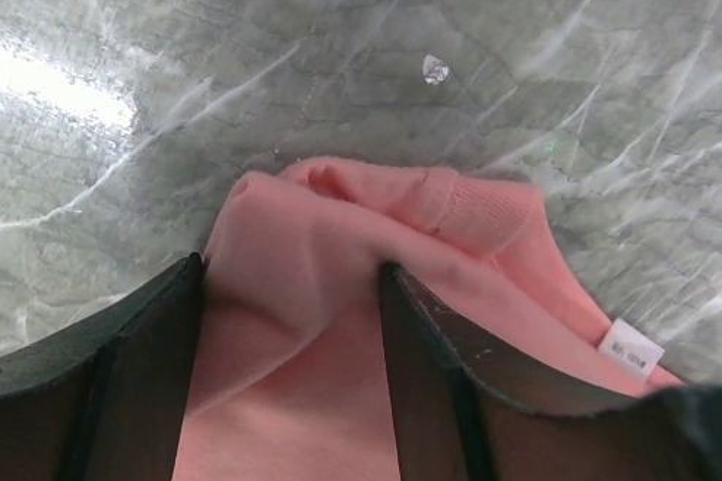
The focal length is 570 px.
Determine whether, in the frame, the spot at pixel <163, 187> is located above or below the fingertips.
above
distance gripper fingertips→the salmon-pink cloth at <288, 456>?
roughly 5.6 centimetres
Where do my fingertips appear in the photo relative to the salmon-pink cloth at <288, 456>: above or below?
above
